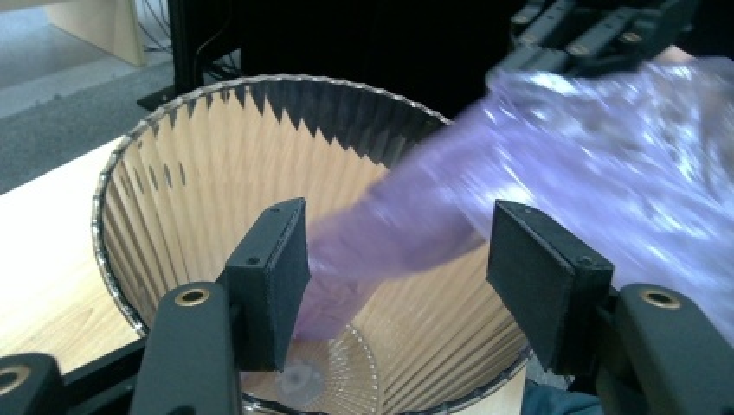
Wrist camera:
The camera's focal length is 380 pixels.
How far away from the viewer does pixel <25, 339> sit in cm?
32.3 centimetres.
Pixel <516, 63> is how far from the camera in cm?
17.0 centimetres.
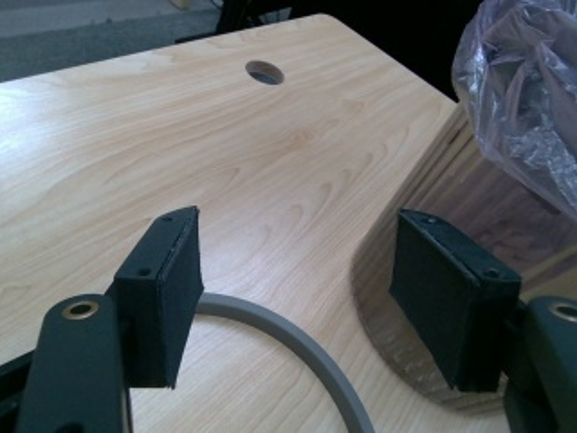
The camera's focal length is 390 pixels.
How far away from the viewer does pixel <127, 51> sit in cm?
150.5 centimetres.
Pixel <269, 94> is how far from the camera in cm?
44.6 centimetres.
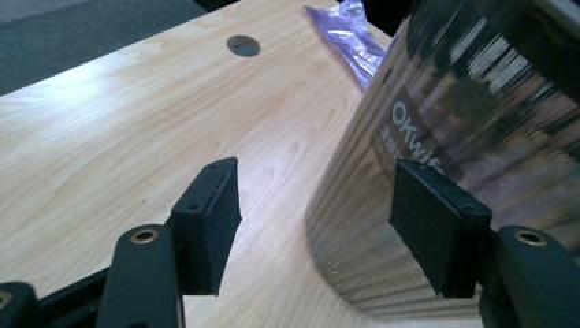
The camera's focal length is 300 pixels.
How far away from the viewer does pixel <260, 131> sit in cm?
35.6 centimetres.
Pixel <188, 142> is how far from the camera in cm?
32.4 centimetres.
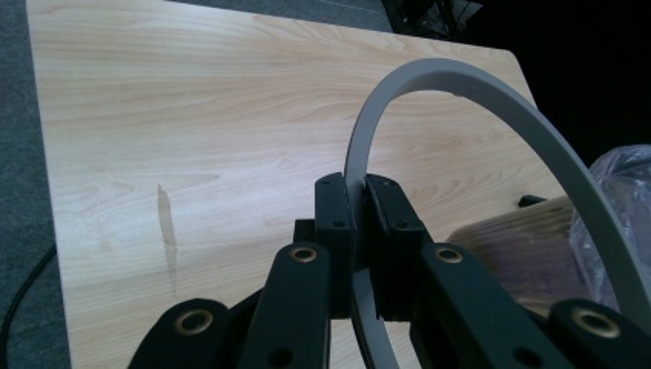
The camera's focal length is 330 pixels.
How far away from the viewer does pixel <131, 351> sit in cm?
24.8 centimetres.
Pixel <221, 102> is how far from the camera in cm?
34.2 centimetres.
